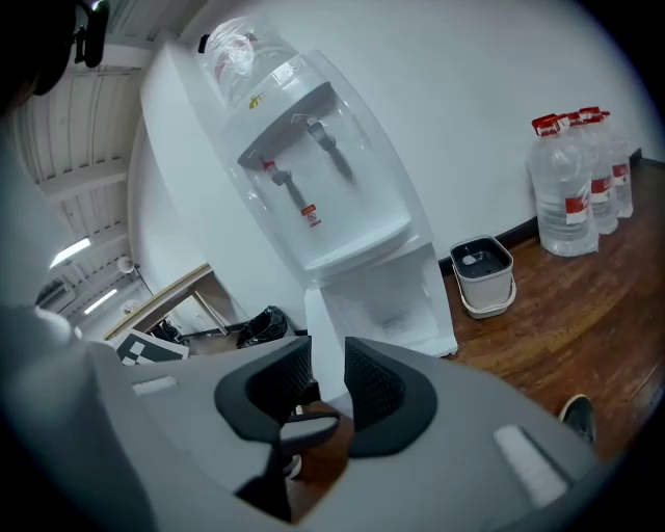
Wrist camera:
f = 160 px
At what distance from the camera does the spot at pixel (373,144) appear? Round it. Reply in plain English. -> The camera is separated from the spot at pixel (373,144) by 21 cm.
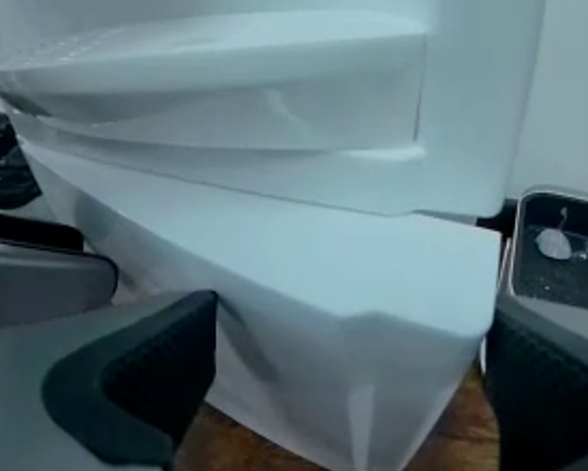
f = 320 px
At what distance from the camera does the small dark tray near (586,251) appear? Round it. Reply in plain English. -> The camera is separated from the small dark tray near (586,251) by 31 cm.
